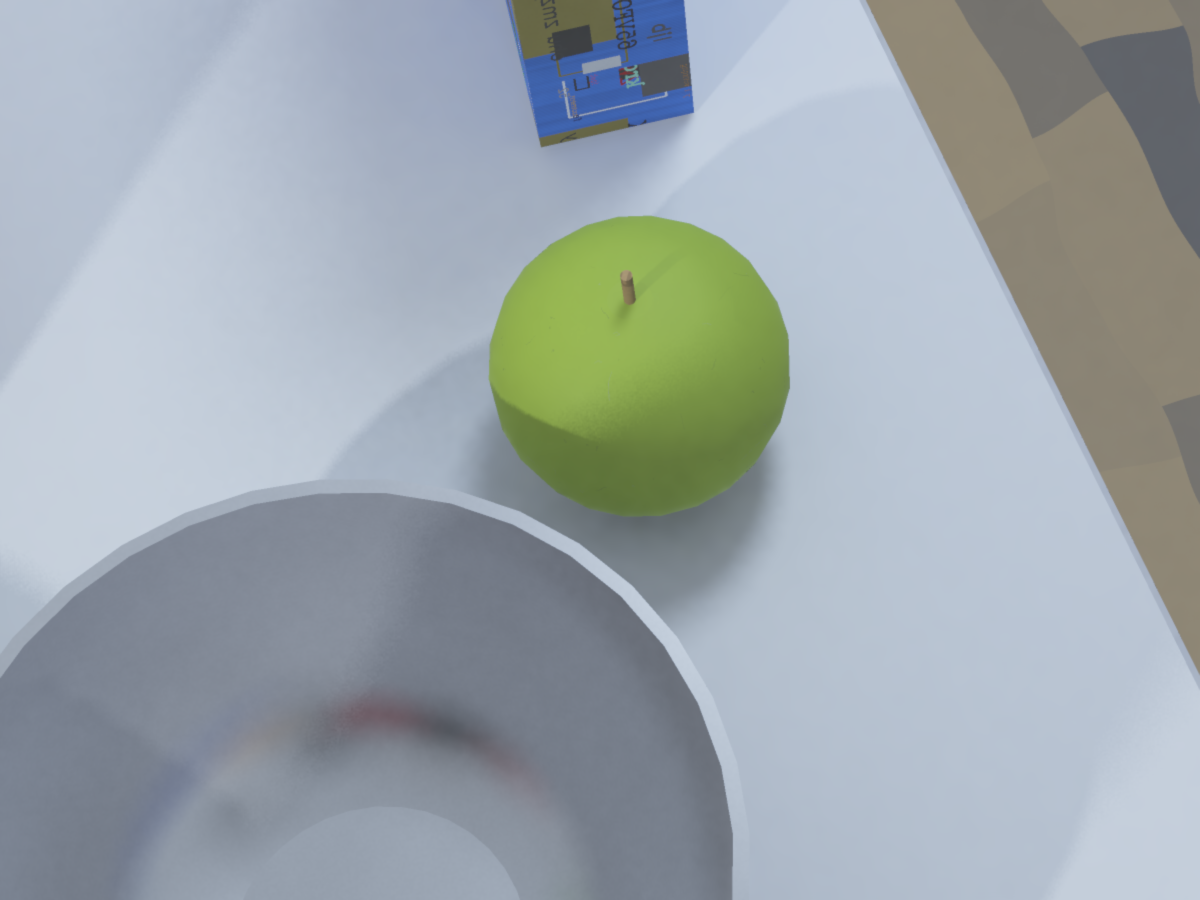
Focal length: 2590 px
Find the distance between the surface at 723,639 and the surface at 463,629.
Options: 13.3 cm | 2.8 cm | 6.1 cm | 1.3 cm
Answer: 6.1 cm
If I'm looking through this camera, how far away is the surface at 788,491?
Options: 91.0 cm | 143.9 cm | 57.6 cm | 36.4 cm
Answer: 57.6 cm
Distance of the surface at 723,639 from the lens?
Options: 56.2 cm | 35.2 cm | 143.6 cm | 89.8 cm
Answer: 56.2 cm
Estimate how far from the lens the surface at 360,706 is.
Options: 197.2 cm | 103.9 cm | 54.8 cm | 374.1 cm
Answer: 54.8 cm
So is the surface at 422,519 further from the camera than 20 cm, would you say?
Options: No | Yes
Answer: Yes
Can you tell how far the surface at 463,629 is from the camera?
Options: 17.6 cm | 93.7 cm | 30.7 cm | 53.6 cm
Answer: 53.6 cm
Report the depth value at the surface at 667,513.
Options: 55.5 cm | 27.8 cm
Answer: 55.5 cm
